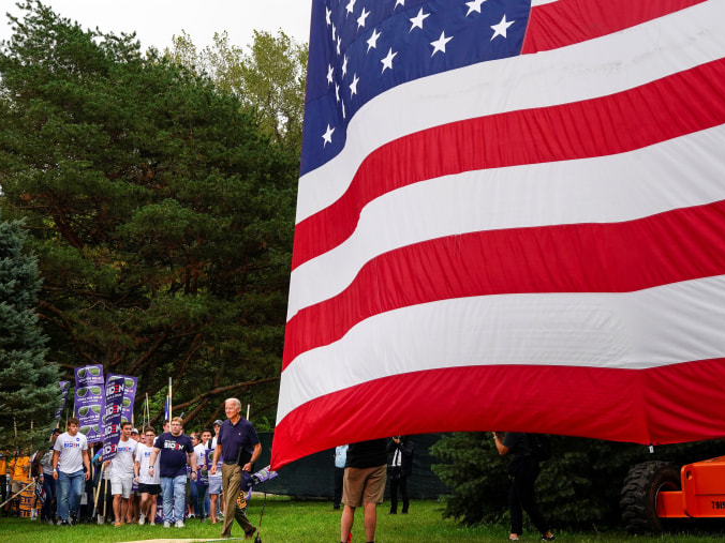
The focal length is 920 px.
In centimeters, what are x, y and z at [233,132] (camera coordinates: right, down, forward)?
(-427, -461, 3051)

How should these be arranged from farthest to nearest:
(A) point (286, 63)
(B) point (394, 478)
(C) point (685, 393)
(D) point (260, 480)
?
(A) point (286, 63)
(B) point (394, 478)
(D) point (260, 480)
(C) point (685, 393)

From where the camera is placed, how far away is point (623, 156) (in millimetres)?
5742

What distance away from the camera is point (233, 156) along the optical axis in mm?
29510

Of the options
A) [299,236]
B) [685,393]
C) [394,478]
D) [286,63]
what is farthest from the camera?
[286,63]

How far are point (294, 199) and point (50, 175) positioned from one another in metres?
7.53

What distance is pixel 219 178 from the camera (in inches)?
1121

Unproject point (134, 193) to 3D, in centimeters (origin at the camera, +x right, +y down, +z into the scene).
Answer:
(-708, -243, 2869)

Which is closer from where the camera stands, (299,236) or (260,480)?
(299,236)

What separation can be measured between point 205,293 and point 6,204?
6.53m

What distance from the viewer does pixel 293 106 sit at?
40.9 m

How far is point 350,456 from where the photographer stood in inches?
366

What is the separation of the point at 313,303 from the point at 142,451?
11.6 metres

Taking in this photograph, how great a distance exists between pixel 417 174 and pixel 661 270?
1943 millimetres

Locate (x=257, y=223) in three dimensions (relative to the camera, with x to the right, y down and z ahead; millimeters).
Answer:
(-3287, -1517, 29023)

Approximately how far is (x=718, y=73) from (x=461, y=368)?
2.42 m

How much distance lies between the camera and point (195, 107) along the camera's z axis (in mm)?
29903

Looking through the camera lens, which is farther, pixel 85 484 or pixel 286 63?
pixel 286 63

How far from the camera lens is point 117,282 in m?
29.1

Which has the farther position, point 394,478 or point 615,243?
point 394,478

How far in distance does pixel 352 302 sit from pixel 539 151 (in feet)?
6.54

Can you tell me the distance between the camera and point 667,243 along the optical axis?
5519 millimetres

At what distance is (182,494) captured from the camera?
1713 cm
